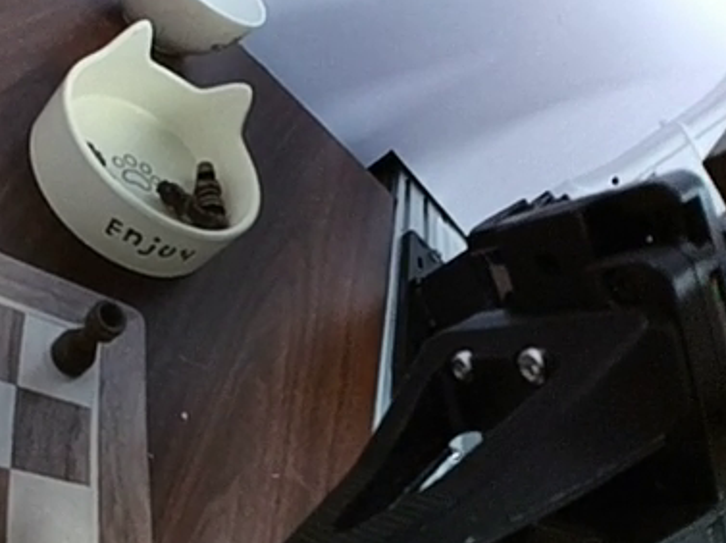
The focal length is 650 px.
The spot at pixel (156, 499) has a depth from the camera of 24.2cm.
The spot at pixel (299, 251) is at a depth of 44.0cm.
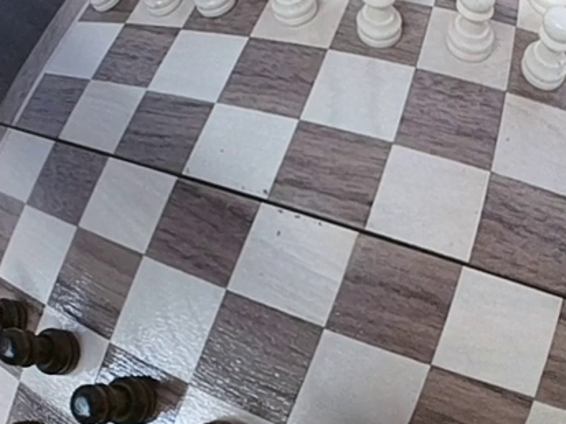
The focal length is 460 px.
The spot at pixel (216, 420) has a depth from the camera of 12.1cm.
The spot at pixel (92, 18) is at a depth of 18.9cm.
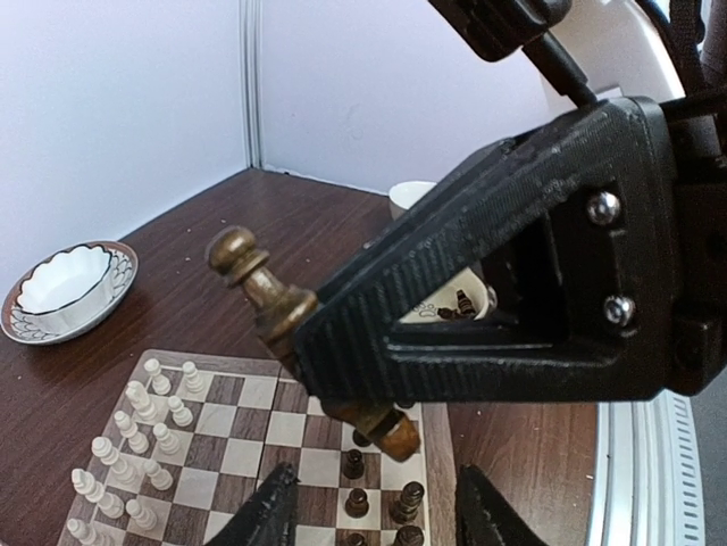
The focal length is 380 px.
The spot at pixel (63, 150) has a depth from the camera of 41.0cm.
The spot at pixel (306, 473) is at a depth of 24.8cm.
